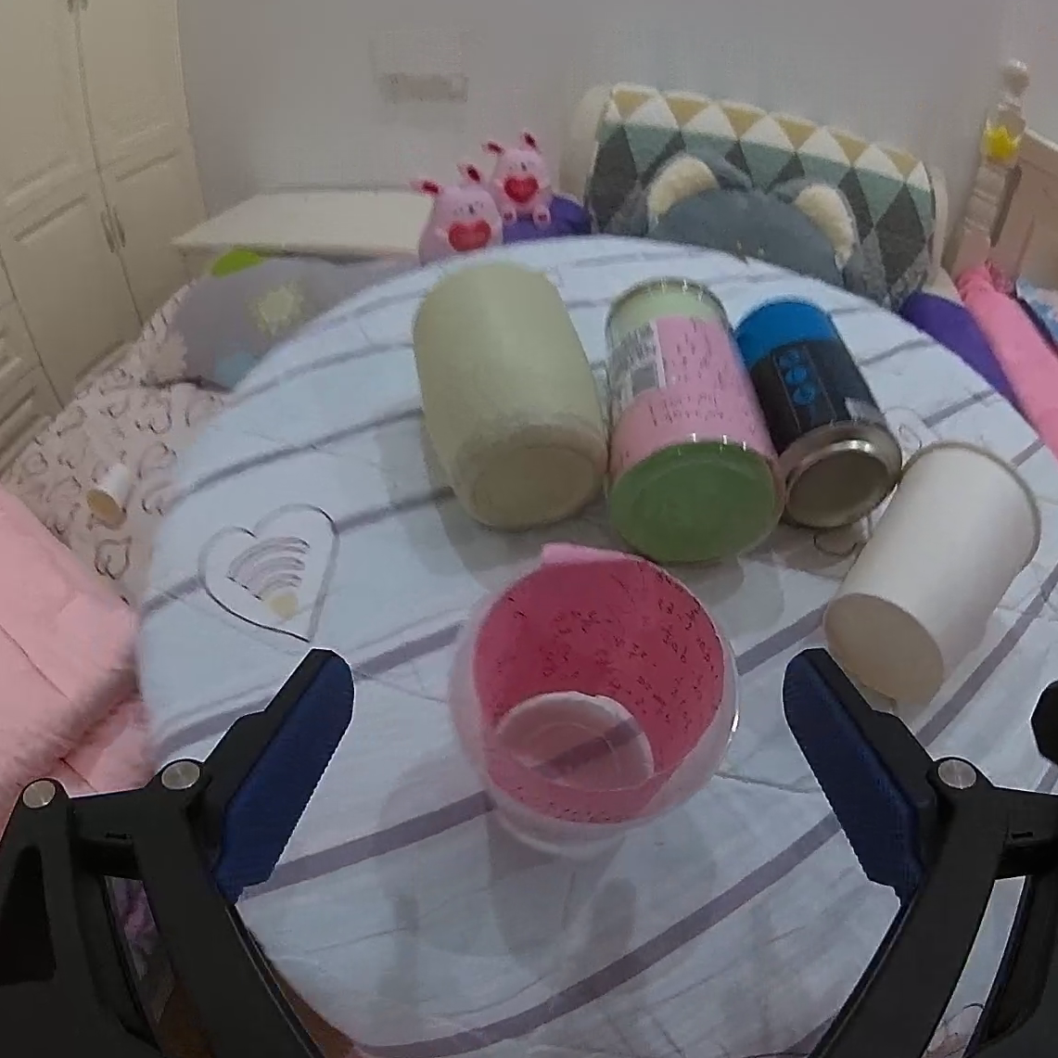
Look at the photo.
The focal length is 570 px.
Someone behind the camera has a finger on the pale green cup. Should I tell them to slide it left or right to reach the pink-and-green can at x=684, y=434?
right
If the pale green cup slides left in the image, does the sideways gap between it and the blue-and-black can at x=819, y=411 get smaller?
no
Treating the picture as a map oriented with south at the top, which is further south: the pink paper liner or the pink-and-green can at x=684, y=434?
the pink-and-green can
